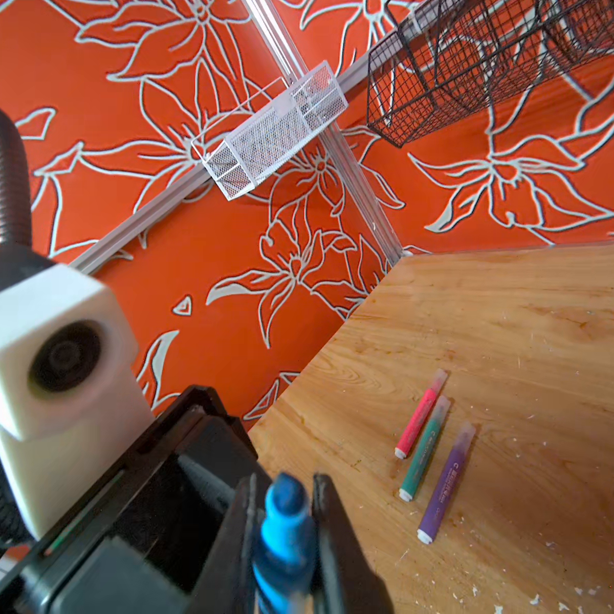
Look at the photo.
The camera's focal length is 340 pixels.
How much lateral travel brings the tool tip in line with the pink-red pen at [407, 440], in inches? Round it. Measured left/right from the fingertips, the pink-red pen at [407, 440] sits 6 inches to the right.
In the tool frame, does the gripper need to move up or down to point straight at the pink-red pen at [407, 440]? In the tool frame, the vertical direction toward the pink-red pen at [407, 440] is down.
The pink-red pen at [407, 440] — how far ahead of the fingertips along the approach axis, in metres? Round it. Ignoring sideways offset, the pink-red pen at [407, 440] is ahead of the fingertips along the gripper's axis by 0.25 metres.
